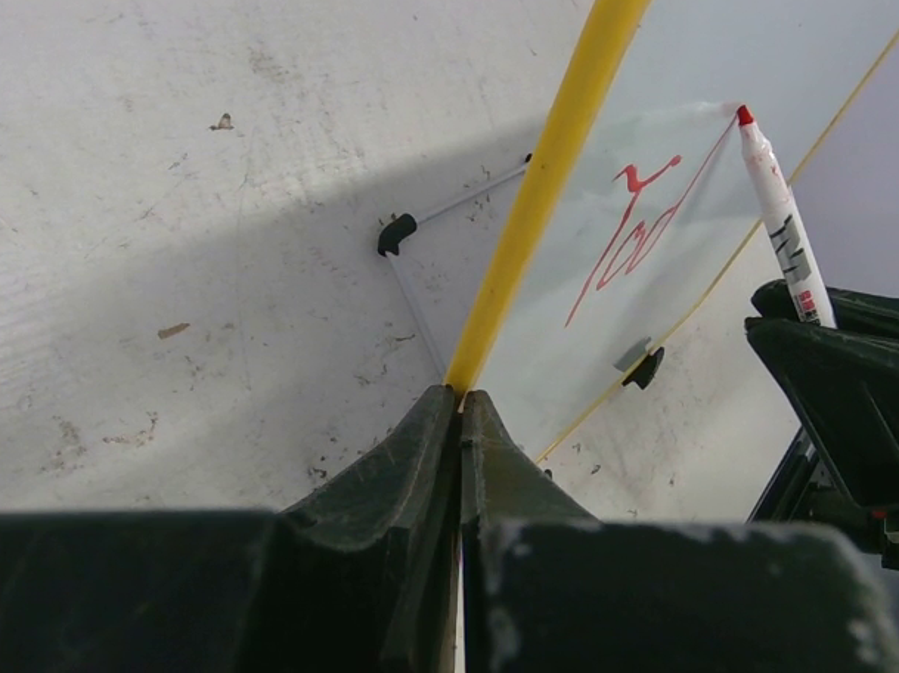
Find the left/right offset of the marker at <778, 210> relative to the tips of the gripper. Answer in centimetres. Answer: 9.2 centimetres right.
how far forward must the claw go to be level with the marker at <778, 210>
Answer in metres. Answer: 0.065 metres.
